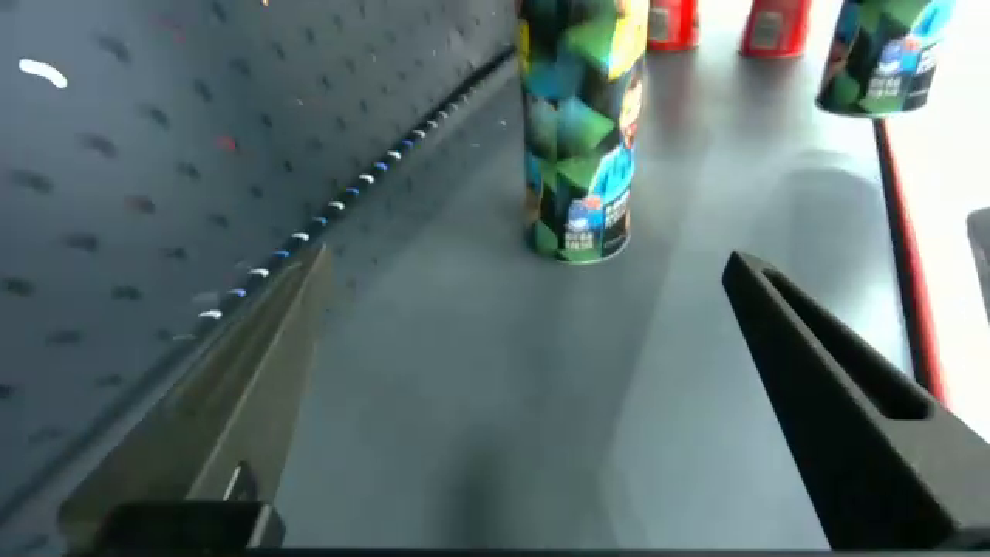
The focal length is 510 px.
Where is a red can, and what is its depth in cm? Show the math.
Location: (775, 37)
Endpoints: (746, 28), (808, 28)
Size in pixels = 808 - 746 = 62 px
Real size ≈ 5.9 cm
Depth = focal length · real size / size in pixels = 510 · 5.9 / 62 = 48.5 cm
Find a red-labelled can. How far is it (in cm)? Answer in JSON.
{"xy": [678, 25], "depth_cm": 53.5}
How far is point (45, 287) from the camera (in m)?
0.179
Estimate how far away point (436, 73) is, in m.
0.382
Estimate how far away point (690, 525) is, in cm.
19.6
